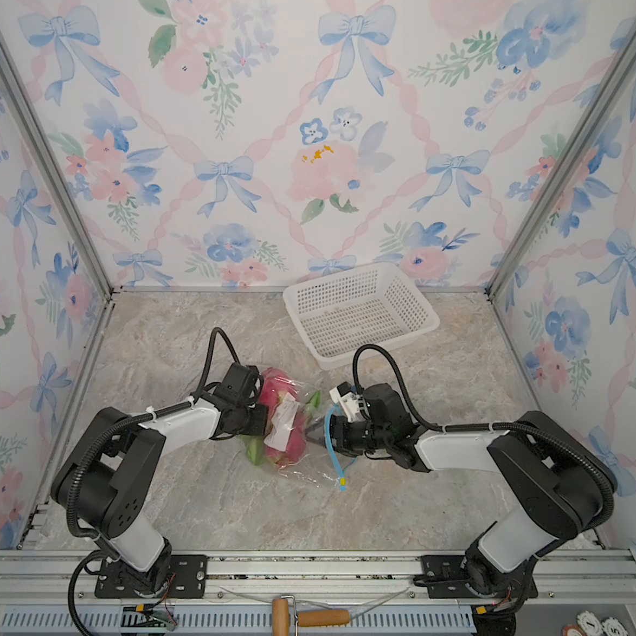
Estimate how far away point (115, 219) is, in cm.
107.5
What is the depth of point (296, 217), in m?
1.079
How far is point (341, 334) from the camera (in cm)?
111.2
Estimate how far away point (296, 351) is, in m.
1.087
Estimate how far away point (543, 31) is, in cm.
76.1
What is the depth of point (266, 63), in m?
0.805
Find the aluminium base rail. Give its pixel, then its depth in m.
(208, 595), 0.745 m
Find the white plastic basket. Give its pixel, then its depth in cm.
(352, 316), 115.6 cm
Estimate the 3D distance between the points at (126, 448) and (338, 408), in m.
0.458
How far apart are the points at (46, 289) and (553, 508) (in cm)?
103.8
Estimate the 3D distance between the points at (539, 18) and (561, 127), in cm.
23.4
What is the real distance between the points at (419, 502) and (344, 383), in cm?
29.0
